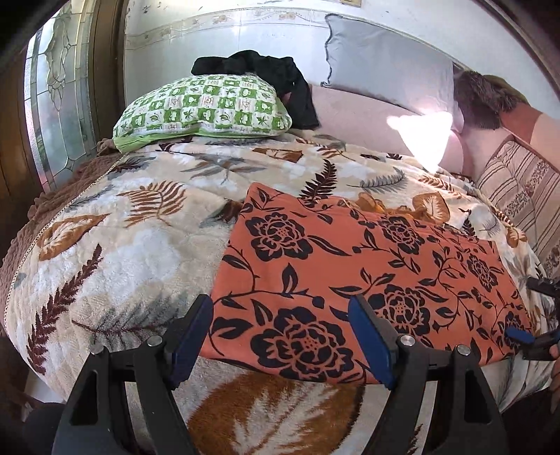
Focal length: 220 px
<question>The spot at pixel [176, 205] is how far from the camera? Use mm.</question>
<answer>It's 309 mm away.</answer>
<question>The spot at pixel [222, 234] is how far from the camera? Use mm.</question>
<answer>It's 266 mm away.</answer>
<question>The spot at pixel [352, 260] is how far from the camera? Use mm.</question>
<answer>It's 221 mm away.</answer>
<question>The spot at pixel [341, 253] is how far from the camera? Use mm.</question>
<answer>It's 228 mm away.</answer>
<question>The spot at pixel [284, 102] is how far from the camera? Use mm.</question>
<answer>It's 607 mm away.</answer>
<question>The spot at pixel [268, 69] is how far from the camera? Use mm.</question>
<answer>It's 535 mm away.</answer>
